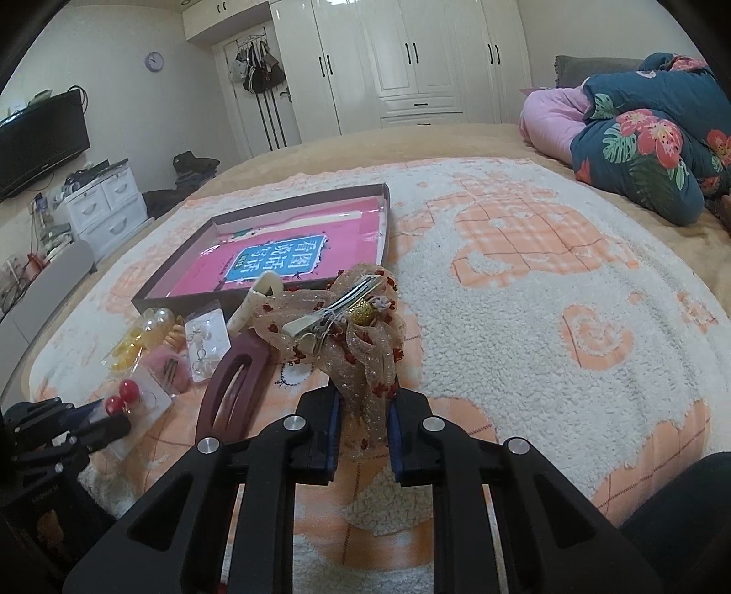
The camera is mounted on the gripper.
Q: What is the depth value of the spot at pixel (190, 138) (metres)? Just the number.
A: 2.024
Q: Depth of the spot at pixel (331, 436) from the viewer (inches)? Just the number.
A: 2.8
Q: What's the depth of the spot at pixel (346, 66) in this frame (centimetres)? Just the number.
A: 188.6
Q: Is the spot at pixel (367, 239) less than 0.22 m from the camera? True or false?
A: false
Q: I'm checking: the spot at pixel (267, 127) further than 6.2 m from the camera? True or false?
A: false
